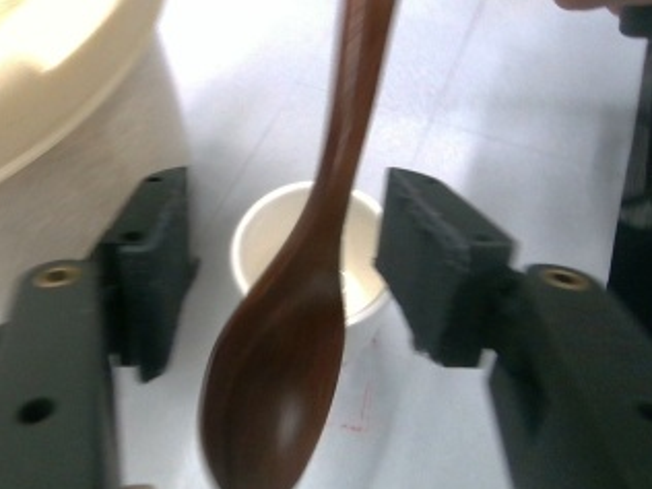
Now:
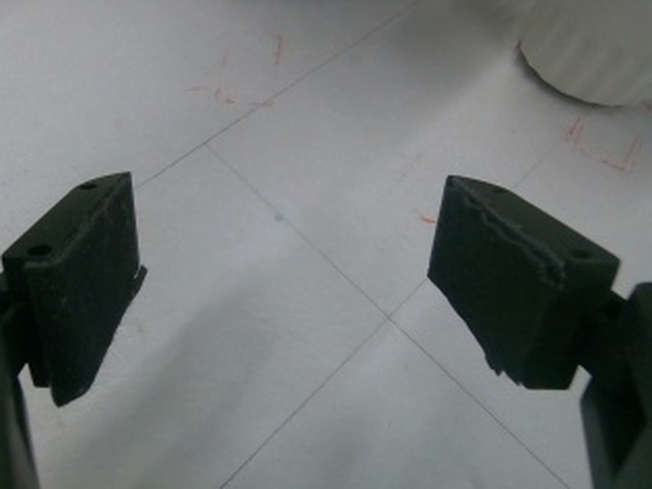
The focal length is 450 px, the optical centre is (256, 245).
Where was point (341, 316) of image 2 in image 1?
out of view
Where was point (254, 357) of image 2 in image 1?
out of view
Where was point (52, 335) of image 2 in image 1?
on the gripper
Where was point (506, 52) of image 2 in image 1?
hidden
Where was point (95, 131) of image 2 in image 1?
out of view
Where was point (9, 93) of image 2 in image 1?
out of view
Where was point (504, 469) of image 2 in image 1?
out of view
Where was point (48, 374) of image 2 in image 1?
on the gripper
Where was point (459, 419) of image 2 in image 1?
out of view
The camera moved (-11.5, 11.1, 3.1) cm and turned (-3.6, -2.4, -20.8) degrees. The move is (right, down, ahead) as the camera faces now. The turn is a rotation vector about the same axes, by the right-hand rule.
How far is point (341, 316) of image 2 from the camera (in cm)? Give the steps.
Match in image 1: out of view, so can't triangulate
Estimated depth ≈ 14.5 cm
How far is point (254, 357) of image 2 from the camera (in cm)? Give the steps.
Match in image 1: out of view, so can't triangulate
Estimated depth ≈ 13.8 cm
